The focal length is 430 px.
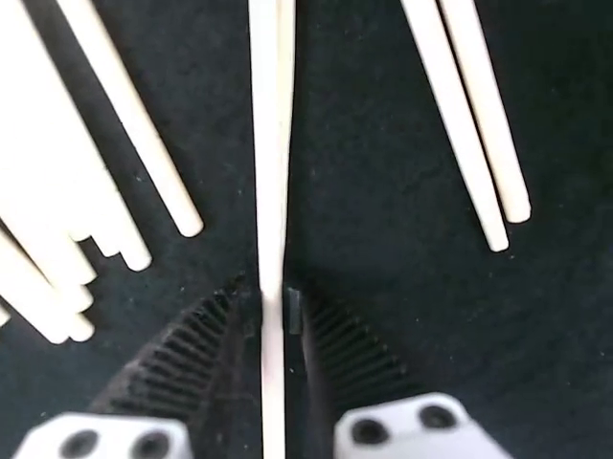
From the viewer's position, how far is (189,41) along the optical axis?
9.2 centimetres

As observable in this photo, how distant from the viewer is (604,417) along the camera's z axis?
14.6 cm

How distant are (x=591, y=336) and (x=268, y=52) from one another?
123 mm

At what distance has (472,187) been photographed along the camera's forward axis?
110mm

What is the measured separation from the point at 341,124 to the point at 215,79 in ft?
0.098

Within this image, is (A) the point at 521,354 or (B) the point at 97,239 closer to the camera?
(B) the point at 97,239

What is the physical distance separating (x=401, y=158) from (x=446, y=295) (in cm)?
4.4

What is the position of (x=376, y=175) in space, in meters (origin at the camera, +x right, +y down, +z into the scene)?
(0.019, -0.012, 0.106)

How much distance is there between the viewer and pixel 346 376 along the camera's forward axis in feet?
0.295

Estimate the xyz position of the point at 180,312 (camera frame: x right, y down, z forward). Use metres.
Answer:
(-0.033, 0.025, 0.120)

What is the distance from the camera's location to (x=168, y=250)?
0.367 feet

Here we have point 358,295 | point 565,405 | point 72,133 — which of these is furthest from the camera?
point 565,405

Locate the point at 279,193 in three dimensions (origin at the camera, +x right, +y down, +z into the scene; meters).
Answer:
(-0.005, -0.007, 0.107)

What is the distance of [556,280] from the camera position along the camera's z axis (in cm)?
12.2

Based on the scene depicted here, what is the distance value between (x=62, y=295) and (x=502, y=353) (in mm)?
126

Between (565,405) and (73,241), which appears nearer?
(73,241)

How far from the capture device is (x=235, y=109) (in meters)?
0.098

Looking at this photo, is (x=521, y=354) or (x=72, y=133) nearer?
(x=72, y=133)

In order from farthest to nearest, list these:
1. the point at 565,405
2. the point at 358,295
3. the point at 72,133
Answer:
the point at 565,405 > the point at 358,295 > the point at 72,133

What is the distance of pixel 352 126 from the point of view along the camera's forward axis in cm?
10.1

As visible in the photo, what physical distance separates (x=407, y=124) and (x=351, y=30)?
25mm

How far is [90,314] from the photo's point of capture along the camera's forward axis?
119mm

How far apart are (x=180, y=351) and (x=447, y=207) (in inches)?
2.88
